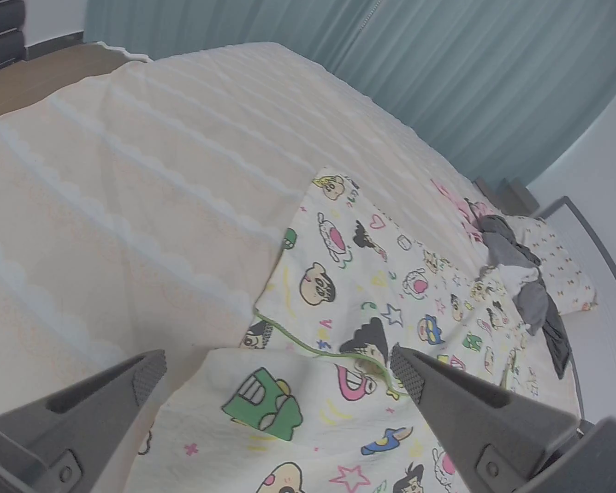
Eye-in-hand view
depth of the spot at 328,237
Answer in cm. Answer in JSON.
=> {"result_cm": 26.9}
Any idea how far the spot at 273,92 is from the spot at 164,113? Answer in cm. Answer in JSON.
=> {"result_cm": 29.3}
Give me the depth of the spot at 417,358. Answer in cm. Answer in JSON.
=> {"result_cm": 8.3}
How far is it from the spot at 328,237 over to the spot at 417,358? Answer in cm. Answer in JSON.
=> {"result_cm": 19.3}
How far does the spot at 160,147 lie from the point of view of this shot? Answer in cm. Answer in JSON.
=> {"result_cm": 21.0}
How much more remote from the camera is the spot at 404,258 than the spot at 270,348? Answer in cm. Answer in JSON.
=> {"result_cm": 16.2}
